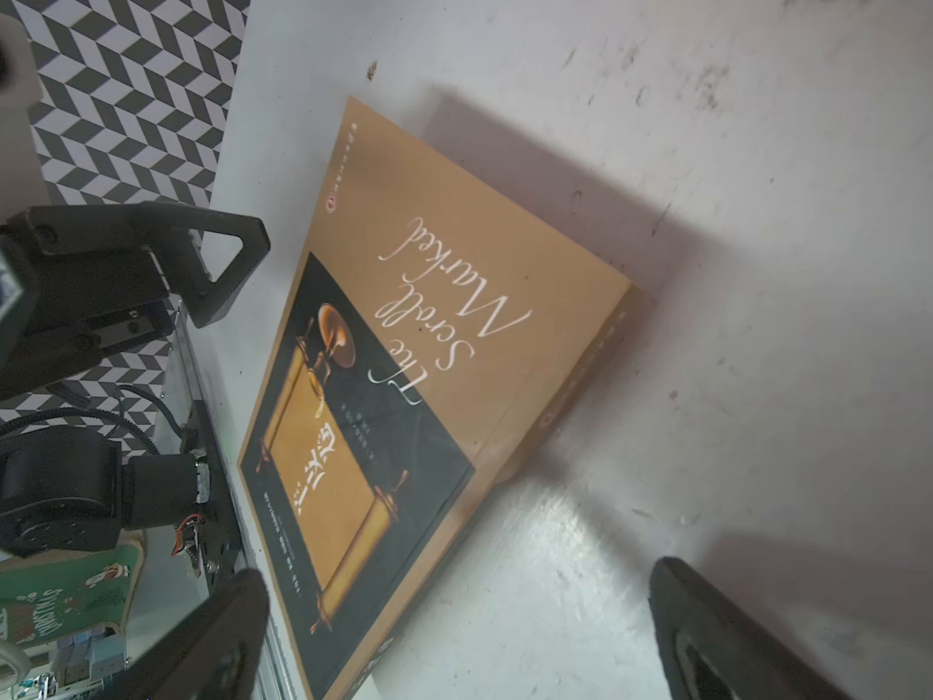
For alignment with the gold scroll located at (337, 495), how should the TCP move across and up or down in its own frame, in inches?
Left: 1.5in / down: 1.2in
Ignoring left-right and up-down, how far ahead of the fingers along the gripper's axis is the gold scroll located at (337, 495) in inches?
Around 2.3in
